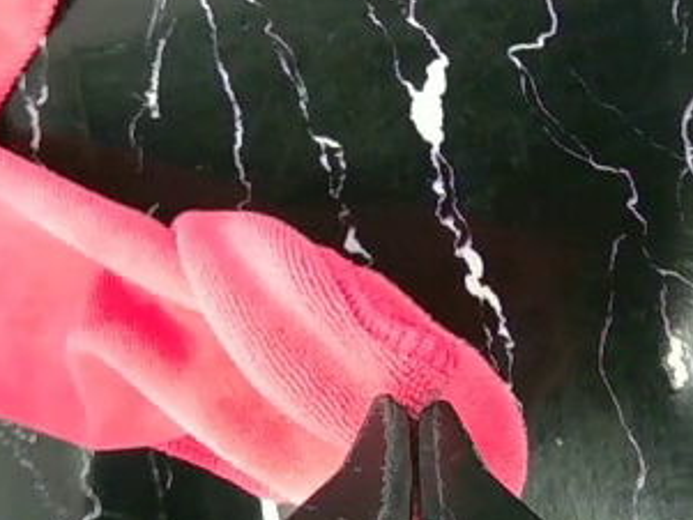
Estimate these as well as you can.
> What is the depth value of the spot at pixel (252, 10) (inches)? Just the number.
12.5
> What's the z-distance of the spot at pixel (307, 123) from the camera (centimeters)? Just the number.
31.3
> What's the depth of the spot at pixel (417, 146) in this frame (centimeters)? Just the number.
30.1
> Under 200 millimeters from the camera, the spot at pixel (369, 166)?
no
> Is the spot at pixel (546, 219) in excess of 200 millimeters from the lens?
yes
